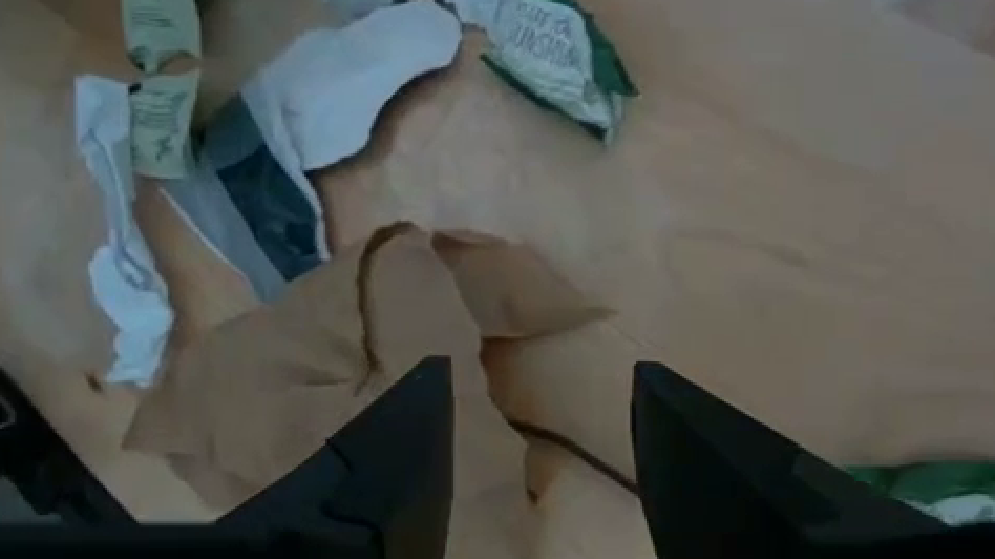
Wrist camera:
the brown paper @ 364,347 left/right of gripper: Left.
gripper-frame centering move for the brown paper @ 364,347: 4.1 centimeters left, 3.0 centimeters down.
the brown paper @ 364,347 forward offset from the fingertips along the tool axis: 7.4 centimeters.
